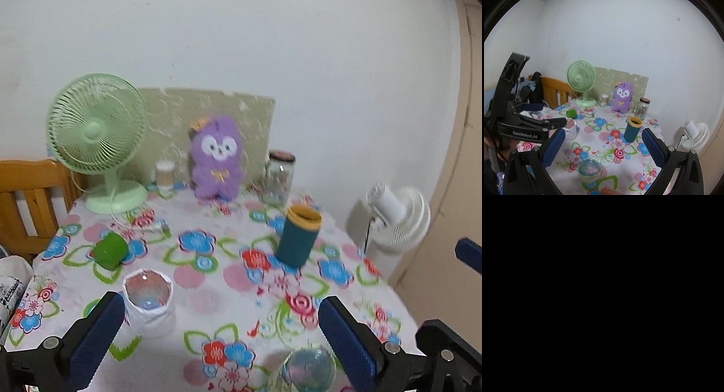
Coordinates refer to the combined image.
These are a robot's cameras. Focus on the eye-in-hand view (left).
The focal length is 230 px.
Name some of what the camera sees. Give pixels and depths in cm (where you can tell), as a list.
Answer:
- green fan (96, 133): 38.0 cm
- white cup (150, 304): 23.5 cm
- clear cup (303, 378)
- white fan (396, 216): 74.8 cm
- purple plush toy (215, 160): 60.6 cm
- glass jar (279, 177)

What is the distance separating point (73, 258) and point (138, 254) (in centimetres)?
13.8

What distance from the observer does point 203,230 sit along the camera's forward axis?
50.3 cm

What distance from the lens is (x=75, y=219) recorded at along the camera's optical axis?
18.06 inches

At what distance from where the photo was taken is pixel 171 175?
0.645 m

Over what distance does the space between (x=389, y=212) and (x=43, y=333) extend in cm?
102.1

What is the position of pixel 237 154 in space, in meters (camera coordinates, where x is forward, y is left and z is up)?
(0.644, 0.007, 0.114)

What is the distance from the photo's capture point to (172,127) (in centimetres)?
63.2

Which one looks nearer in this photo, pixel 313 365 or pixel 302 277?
pixel 313 365

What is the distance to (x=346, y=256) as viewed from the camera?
19.36 inches

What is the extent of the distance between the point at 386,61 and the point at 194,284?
1.018m

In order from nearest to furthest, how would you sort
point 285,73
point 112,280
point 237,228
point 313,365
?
1. point 313,365
2. point 112,280
3. point 237,228
4. point 285,73

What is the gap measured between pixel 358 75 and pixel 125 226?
0.883 meters

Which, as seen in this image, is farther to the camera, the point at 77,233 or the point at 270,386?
the point at 77,233

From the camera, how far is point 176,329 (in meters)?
0.277

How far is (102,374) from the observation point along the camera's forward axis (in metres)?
0.185

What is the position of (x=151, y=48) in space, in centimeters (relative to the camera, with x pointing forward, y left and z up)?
(51.2, 22.6, 41.5)

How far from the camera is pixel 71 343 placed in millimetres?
53
